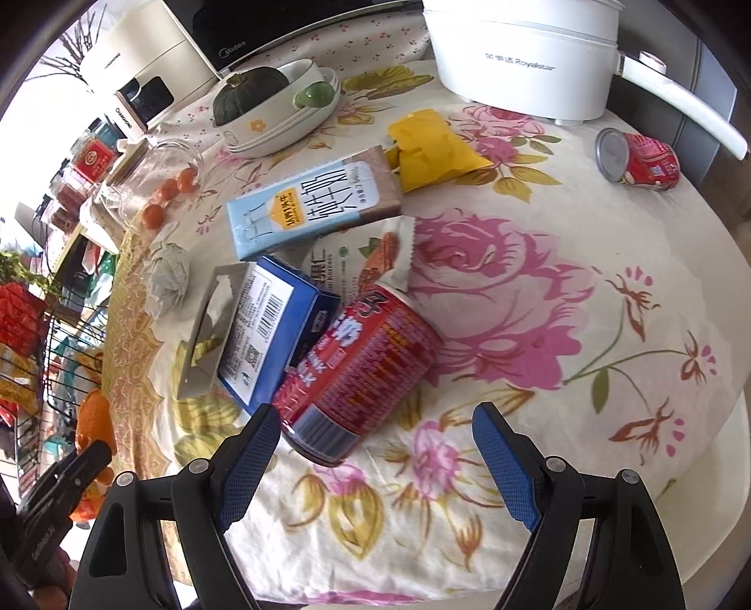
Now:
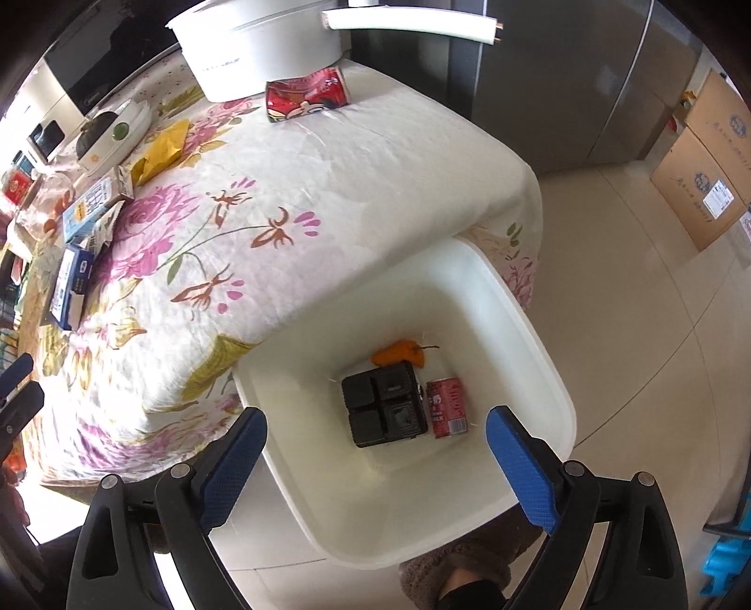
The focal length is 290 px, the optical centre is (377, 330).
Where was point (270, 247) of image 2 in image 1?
[693, 381]
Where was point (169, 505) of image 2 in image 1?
on the gripper
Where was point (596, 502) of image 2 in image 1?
on the gripper
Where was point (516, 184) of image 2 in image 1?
out of view
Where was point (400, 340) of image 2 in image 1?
hidden
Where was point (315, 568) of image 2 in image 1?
out of view
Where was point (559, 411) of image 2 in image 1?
out of view
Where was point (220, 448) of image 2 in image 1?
on the gripper
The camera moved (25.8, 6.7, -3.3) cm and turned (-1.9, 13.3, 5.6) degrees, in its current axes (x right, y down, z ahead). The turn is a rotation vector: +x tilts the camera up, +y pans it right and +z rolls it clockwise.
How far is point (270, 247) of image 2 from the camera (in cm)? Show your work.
In image 1: (693, 381)
Lens distortion: too large to triangulate
Depth ≈ 18.0 cm
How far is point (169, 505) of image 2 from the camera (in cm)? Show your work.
In image 1: it moves with the camera, so can't triangulate
Depth ≈ 5.0 cm
